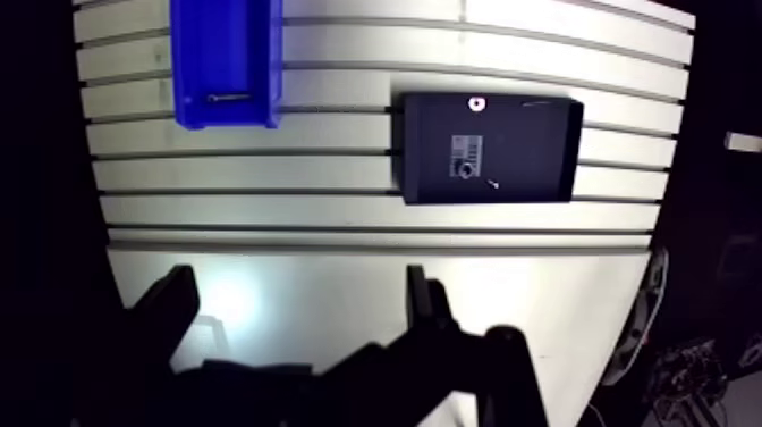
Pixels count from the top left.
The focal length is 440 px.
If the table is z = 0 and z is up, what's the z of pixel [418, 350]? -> 40.0 cm
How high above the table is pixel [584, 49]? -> 0.0 cm
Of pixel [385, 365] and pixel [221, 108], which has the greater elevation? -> pixel [385, 365]
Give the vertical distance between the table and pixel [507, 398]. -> 41.8 cm
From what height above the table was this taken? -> 48.3 cm
